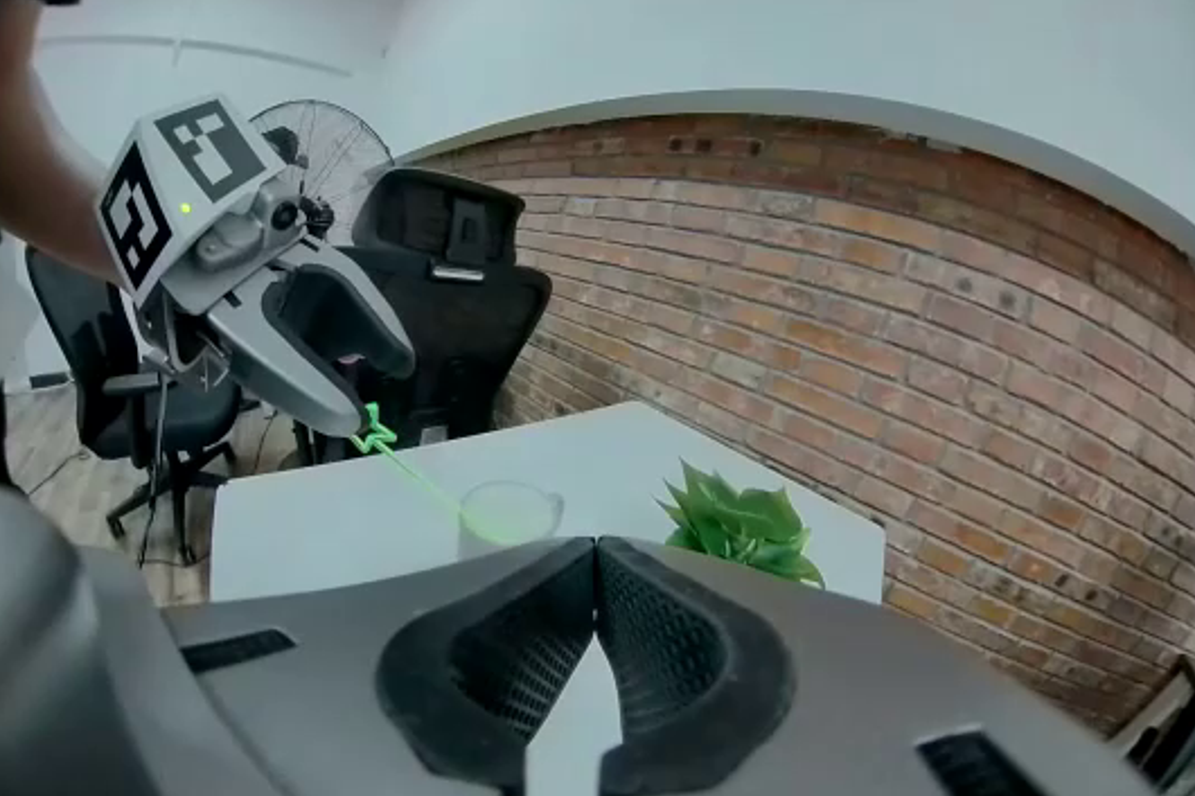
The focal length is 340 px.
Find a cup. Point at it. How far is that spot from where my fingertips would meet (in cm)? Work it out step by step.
Where the fingertips would meet: at (573, 536), depth ~ 10.7 cm
Cup: at (512, 517), depth ~ 27.4 cm
Ahead = object depth - fingertip depth = 27.4 - 10.7 = 16.7 cm
Right of the fingertips ~ -6.3 cm
Down from the fingertips ~ 6.7 cm
Straight-line distance = sqrt(ahead**2 + right**2 + down**2) = sqrt(16.7**2 + (-6.3)**2 + 6.7**2) = 19.1 cm
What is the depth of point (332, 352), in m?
0.205
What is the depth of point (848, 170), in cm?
48.9
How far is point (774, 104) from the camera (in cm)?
48.8
